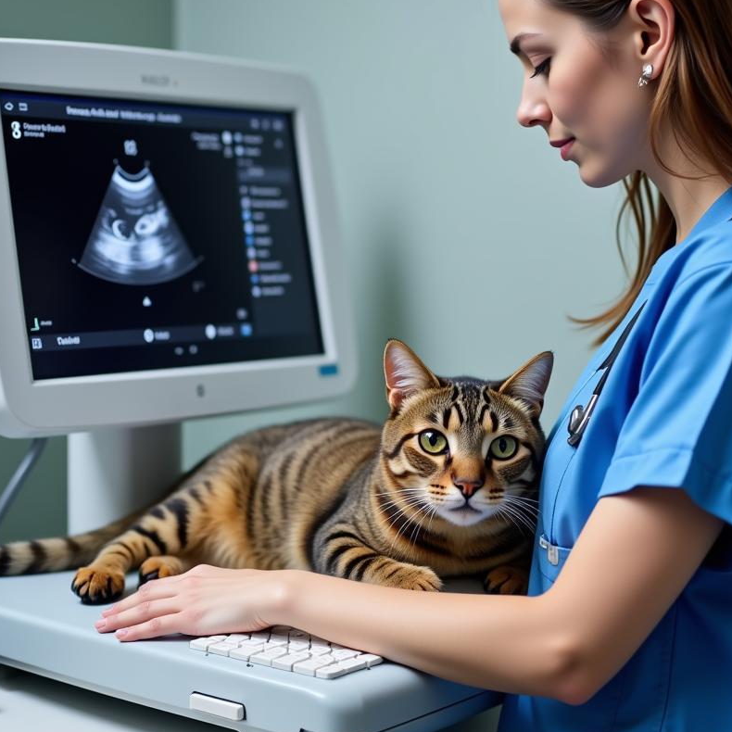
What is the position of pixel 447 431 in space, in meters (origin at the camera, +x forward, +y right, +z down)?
(1.08, 0.08, 0.07)

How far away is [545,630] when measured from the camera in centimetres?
78

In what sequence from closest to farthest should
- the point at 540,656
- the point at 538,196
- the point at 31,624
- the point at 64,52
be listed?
the point at 540,656 < the point at 31,624 < the point at 64,52 < the point at 538,196

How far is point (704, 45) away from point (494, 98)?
69 centimetres

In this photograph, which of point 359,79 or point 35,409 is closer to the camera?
point 35,409

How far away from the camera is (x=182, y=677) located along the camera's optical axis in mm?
909

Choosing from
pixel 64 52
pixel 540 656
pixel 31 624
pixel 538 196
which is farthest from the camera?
pixel 538 196

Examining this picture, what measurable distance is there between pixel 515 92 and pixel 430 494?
70 centimetres

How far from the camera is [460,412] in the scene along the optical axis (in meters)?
1.08

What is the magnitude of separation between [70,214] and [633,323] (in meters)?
0.69

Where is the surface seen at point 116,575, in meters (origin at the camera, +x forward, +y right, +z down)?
(1.14, -0.27, 0.23)

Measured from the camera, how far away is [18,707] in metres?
1.03

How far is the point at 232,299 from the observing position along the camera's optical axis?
1399 mm

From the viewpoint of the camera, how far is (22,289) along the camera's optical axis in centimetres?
118

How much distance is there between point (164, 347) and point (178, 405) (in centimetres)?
8

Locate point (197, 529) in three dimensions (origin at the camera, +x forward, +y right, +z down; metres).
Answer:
(1.31, -0.21, 0.21)

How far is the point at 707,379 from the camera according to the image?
0.75 metres

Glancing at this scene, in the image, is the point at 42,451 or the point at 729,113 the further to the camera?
the point at 42,451

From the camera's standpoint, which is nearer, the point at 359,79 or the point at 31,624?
the point at 31,624

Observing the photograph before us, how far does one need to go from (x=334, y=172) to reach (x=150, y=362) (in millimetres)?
600

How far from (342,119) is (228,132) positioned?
1.13 feet

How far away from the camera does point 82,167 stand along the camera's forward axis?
126 cm

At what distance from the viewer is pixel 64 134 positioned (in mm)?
1246
